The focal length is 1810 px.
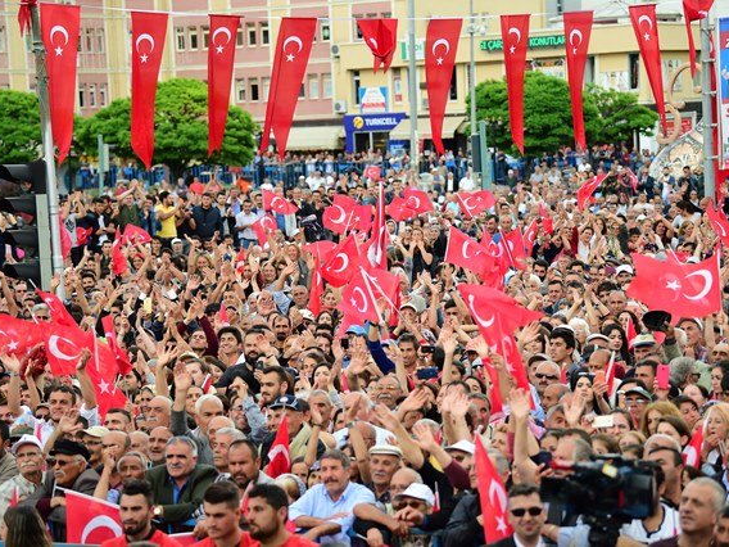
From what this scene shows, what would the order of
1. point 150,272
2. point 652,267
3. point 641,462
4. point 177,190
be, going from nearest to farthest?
point 641,462 → point 652,267 → point 150,272 → point 177,190

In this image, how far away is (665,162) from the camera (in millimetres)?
44724

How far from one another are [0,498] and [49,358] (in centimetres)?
376

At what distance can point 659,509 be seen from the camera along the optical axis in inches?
398

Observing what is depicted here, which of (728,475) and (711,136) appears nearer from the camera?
(728,475)

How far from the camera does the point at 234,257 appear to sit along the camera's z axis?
26054 millimetres

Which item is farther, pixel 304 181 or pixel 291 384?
pixel 304 181

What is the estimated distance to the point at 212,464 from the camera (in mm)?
13418

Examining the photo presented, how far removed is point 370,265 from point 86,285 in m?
6.14

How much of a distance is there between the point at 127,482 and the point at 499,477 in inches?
92.5

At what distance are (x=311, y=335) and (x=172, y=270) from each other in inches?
283

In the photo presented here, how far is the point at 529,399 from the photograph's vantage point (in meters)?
11.8

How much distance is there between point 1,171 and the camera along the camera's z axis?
19201 mm

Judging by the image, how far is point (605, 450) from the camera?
11.0 m

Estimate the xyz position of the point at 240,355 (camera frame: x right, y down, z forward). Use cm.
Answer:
(-124, 82, 1810)

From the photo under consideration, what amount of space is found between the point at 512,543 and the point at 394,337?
9.52m

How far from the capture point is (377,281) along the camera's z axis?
61.2 ft

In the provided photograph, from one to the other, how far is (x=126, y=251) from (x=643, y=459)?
17.5 metres

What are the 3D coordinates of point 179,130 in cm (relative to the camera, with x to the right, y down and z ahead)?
(-710, -548, 6909)

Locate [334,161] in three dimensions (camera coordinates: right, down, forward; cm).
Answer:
(-107, -398, 6397)

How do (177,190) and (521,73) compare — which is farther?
(177,190)

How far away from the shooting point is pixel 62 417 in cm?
1418

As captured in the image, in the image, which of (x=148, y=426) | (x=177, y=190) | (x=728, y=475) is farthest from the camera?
(x=177, y=190)
